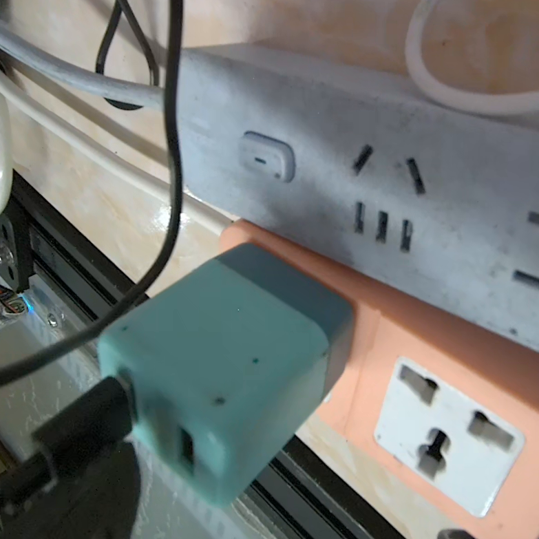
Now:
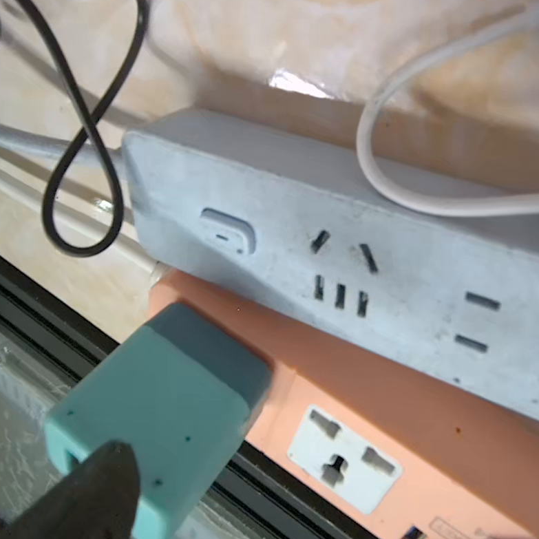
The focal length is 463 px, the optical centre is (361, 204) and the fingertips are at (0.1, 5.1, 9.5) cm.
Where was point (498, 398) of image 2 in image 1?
out of view
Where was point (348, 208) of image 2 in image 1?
[395, 115]
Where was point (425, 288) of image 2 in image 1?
[479, 209]
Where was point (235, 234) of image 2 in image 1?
[273, 155]
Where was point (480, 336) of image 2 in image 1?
out of view
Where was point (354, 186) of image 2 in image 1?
[401, 93]
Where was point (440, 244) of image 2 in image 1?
[498, 150]
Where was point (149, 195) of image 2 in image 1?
[192, 122]
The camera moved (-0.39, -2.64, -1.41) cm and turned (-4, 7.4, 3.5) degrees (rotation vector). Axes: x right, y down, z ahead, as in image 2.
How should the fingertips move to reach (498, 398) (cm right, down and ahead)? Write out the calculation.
In image 1: out of view, so can't triangulate
Depth ≈ 12.0 cm
Right of the camera ≈ 3.6 cm
Down from the camera ≈ 4.7 cm
From the fingertips = (right, down, depth) − fingertips = (3.6, 4.7, 12.0) − (0.1, 5.1, 9.5) = (3.5, -0.4, 2.5) cm
If I closed now, would that point be between the fingertips? no
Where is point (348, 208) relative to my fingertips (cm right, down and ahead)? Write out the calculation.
In image 1: (395, 115)
Lens distortion: small
With the camera's turn undone = (395, 115) rotated by (4, -7.4, -3.5) degrees = (329, 81)
Shift in y = 81 − 208 = -127 px
Pixels from centre = 81 − 204 = -123 px
Depth = (focal length × move down − pixels from centre × move ahead) ÷ shift = (463 × (-2.64) − (-123) × (-1.41)) ÷ (-127) = (-1222.32 − 173.43) ÷ (-127) = -1395.75 ÷ (-127) = 11.0 cm
Right of the camera = (x − centre x) × depth ÷ focal length = (348 − 361) × 11.0 ÷ 463 = -0.3 cm
Down from the camera = (y − centre y) × depth ÷ focal length = (208 − 204) × 11.0 ÷ 463 = 0.1 cm
From the fingertips = (right, down, depth) − fingertips = (-0.3, 0.1, 11.0) − (0.1, 5.1, 9.5) = (-0.4, -5.0, 1.5) cm
If I closed now, would that point be between the fingertips? no
